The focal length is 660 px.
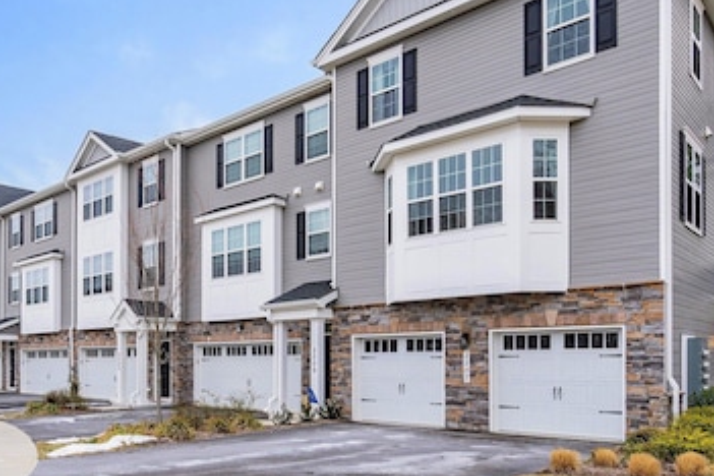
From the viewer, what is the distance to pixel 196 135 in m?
22.9

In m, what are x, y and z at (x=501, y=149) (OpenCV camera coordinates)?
(2.88, -1.79, 14.19)

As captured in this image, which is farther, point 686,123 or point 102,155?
point 102,155

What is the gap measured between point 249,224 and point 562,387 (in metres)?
10.7

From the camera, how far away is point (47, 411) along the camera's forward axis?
1960cm

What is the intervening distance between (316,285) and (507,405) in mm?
6382

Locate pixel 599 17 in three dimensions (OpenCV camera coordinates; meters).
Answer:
(4.75, -4.40, 14.29)

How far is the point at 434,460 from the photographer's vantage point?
1117 cm

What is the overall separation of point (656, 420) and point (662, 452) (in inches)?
96.3

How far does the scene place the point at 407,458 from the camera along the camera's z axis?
11.4 metres

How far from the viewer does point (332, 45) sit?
18.5m

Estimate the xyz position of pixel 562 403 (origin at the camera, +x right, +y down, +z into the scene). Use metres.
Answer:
(4.06, 3.36, 13.87)

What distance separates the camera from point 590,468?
387 inches

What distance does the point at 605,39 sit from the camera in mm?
14140

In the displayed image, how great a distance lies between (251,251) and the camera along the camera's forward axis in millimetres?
20589

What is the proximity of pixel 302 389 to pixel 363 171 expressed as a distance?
6.40 meters

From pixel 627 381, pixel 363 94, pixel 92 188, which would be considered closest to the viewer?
pixel 627 381

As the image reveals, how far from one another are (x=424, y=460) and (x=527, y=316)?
4.41 metres

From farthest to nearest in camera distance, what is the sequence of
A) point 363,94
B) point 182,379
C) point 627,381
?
point 182,379 > point 363,94 > point 627,381

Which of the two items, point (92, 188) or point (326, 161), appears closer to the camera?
point (326, 161)

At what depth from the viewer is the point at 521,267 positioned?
44.9 ft

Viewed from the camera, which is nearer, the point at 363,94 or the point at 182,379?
the point at 363,94

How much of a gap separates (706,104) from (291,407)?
41.9 ft
